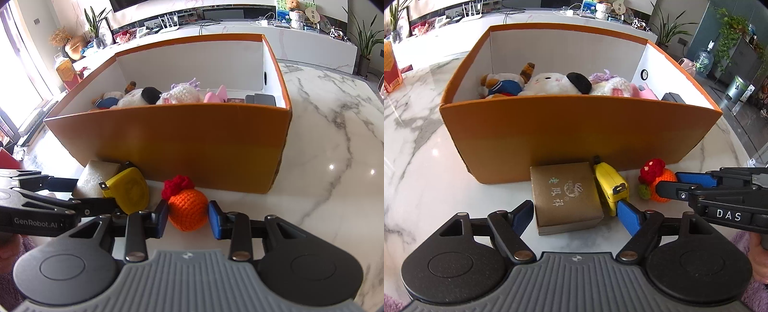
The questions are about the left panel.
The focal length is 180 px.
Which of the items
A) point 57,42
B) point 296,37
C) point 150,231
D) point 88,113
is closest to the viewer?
point 150,231

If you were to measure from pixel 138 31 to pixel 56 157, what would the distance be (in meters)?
1.890

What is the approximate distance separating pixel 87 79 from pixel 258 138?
0.298 meters

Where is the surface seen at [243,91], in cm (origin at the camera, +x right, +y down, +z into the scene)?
(10.4, -13.4, 31.2)

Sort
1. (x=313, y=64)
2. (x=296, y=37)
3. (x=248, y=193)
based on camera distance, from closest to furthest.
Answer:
(x=248, y=193)
(x=296, y=37)
(x=313, y=64)

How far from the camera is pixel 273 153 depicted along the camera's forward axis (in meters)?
0.134

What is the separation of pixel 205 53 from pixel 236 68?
0.060 metres

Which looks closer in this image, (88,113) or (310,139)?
(88,113)

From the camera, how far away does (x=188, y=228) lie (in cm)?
13.9

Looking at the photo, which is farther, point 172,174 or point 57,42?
point 57,42

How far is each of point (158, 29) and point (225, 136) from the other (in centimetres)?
187.7

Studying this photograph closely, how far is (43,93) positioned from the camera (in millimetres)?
1883

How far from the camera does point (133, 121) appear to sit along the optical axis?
145 mm

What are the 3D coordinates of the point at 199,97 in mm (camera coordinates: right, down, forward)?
(12, -77, 208)

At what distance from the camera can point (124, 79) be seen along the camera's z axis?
35.5 cm

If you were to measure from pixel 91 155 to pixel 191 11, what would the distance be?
1827 millimetres

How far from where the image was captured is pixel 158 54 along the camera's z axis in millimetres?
292

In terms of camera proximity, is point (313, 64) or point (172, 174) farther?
point (313, 64)

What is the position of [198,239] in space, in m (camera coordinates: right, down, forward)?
(0.009, 0.082, 0.176)

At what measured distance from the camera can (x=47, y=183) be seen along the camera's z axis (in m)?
0.165

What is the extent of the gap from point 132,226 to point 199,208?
6.9 cm

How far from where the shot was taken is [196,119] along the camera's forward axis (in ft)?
0.420

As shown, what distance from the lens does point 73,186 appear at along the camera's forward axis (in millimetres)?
198
